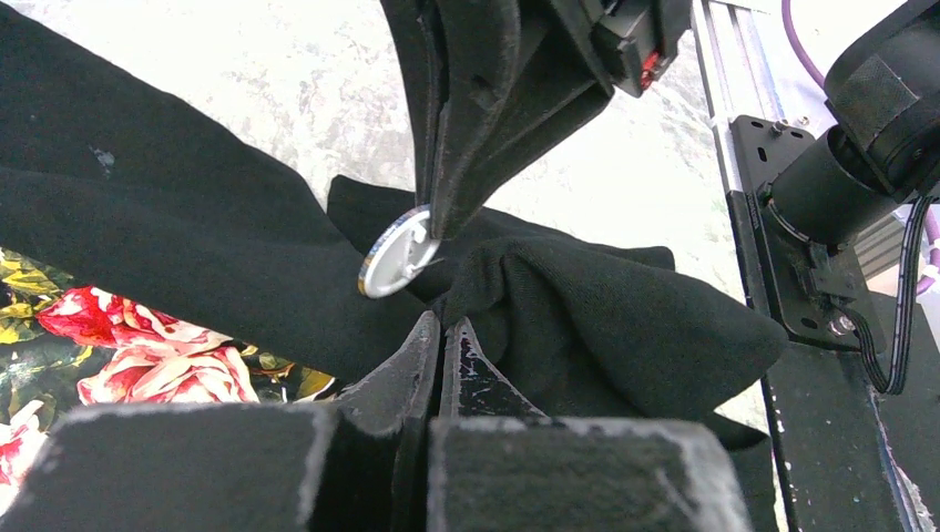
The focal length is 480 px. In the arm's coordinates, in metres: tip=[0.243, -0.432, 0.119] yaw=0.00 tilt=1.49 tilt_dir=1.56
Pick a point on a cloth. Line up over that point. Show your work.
Cloth: at (579, 307)
Where the gripper would land: (426, 420)
Gap right in the image ~ 0.060 m
Gap up in the image ~ 0.034 m
Image right, in the arm's axes = (cos(yaw), sin(yaw)) = (cos(0.00), sin(0.00)) = (1.000, 0.000)
Image up, in the arm's axes = (-sin(yaw), cos(yaw)) = (0.000, 1.000)
Move = gap right * image right + gap up * image up = 0.060 * (1.000, 0.000) + 0.034 * (0.000, 1.000) = (0.060, 0.034) m
New position = tip + move = (0.243, -0.432) + (0.060, 0.034) = (0.303, -0.398) m
Distance to move = sqrt(0.060**2 + 0.034**2) = 0.069 m
Already lined up (within 0.02 m)? 0.069 >= 0.02, so no
